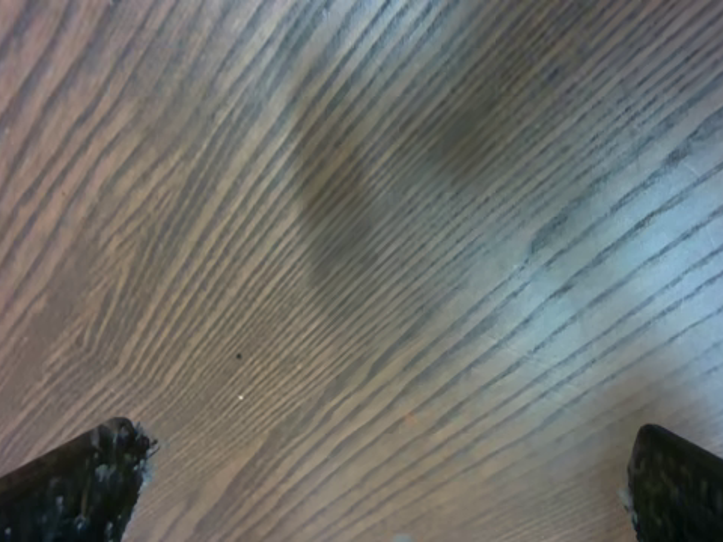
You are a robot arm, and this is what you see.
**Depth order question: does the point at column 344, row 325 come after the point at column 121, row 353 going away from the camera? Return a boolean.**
false

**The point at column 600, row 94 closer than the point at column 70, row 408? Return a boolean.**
true

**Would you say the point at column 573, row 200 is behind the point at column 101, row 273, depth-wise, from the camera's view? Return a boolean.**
false

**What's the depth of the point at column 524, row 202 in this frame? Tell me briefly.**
Looking through the camera, the point at column 524, row 202 is about 14.6 cm away.

